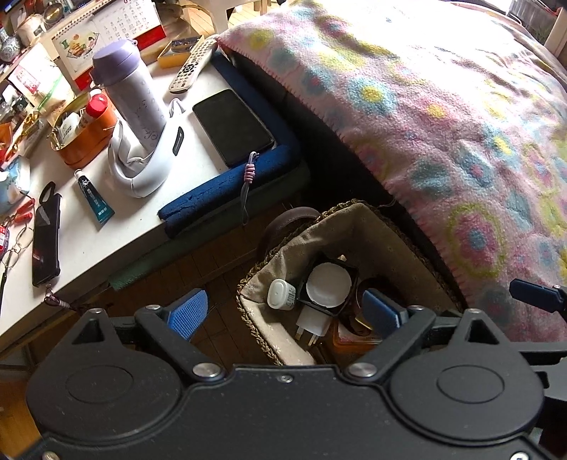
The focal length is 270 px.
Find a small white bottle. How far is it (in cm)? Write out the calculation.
Pixel: (282, 294)
Edge pixels: (279, 309), (284, 280)
Span in the image = sqrt((284 - 279)^2 + (309 - 280)^2) = 29 px
Actual span ≈ 3.1 cm
Distance = focal length * actual span / span in the image = 270 * 3.1 / 29 = 28.9 cm
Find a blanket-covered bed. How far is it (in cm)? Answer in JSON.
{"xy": [443, 117], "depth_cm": 24.6}
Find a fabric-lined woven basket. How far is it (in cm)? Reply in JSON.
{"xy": [358, 226], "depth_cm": 30.5}
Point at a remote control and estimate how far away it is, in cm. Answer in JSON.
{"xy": [193, 65], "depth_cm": 40.8}
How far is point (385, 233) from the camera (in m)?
0.281
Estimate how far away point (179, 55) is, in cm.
43.5
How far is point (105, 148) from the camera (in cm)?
38.0
